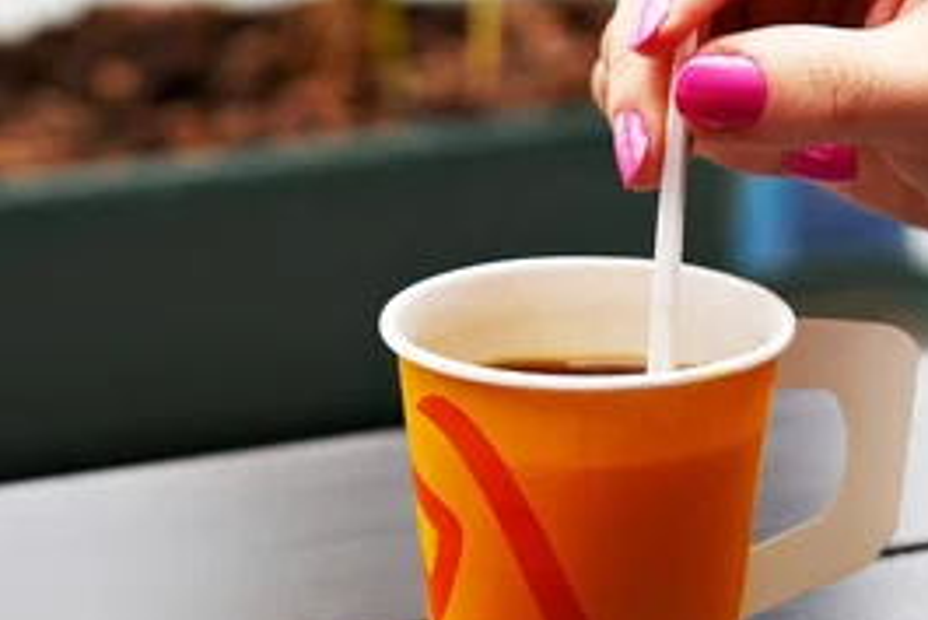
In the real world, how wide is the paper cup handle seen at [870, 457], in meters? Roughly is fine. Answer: about 0.03 metres
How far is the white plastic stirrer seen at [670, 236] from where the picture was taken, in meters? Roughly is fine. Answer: about 0.59 metres
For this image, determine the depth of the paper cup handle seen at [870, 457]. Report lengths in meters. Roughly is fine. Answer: about 0.64 metres
